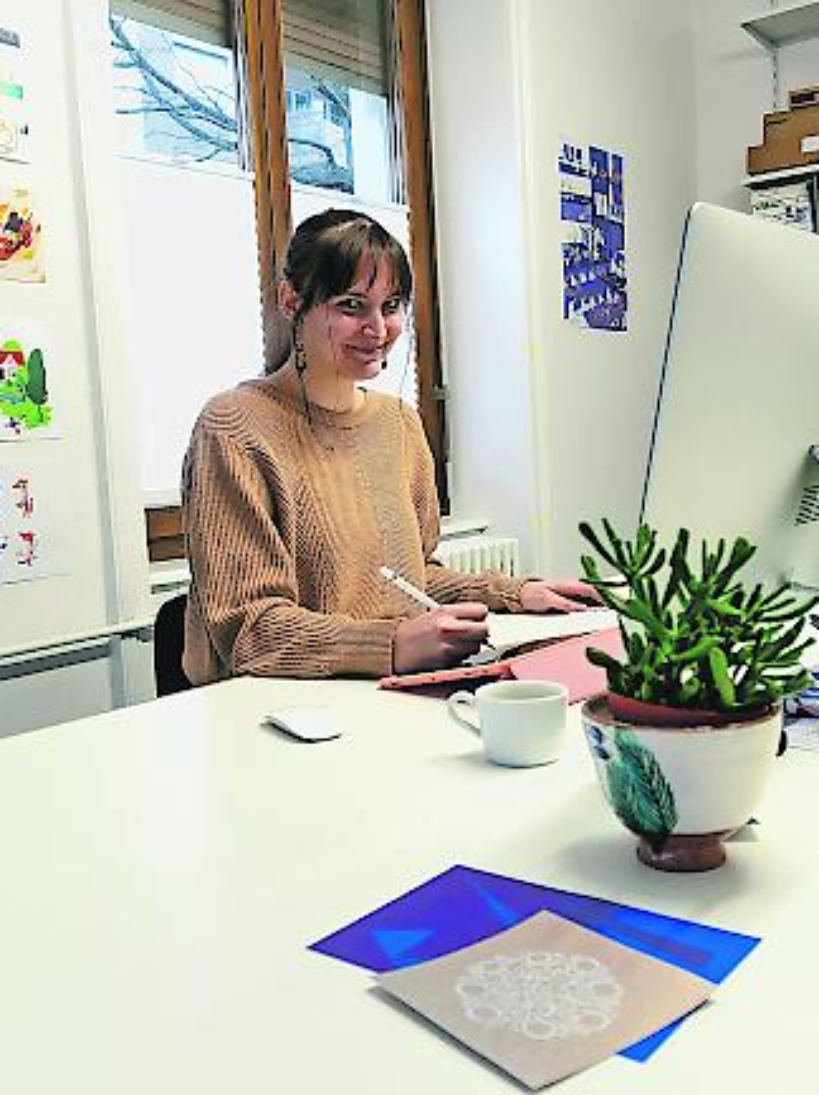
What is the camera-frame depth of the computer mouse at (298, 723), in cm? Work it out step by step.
Opposite edges: (265, 725), (341, 725)
Physical span across the view ≈ 7.1 cm
Apparent span = 341 − 265 = 76 px
Focal length ≈ 1140 px
Distance = focal length × physical span ÷ apparent span = 1140 × 7.1 ÷ 76 = 106.5 cm
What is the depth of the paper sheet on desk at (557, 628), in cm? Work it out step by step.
Opposite edges: (489, 633), (616, 626)
Physical span across the view ≈ 17.3 cm
Apparent span = √((616 − 489)² + (633 − 626)²) = 127 px
Distance = focal length × physical span ÷ apparent span = 1140 × 17.3 ÷ 127 = 155.3 cm
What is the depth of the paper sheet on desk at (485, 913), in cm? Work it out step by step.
Opposite edges: (308, 946), (759, 941)
Physical span across the view ≈ 25.0 cm
Apparent span = √((759 − 308)² + (946 − 941)²) = 451 px
Distance = focal length × physical span ÷ apparent span = 1140 × 25.0 ÷ 451 = 63.2 cm
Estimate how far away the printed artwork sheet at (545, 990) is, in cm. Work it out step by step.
Opposite edges: (377, 978), (713, 993)
Physical span across the view ≈ 16.3 cm
Apparent span = √((713 − 377)² + (993 − 978)²) = 336 px
Distance = focal length × physical span ÷ apparent span = 1140 × 16.3 ÷ 336 = 55.3 cm
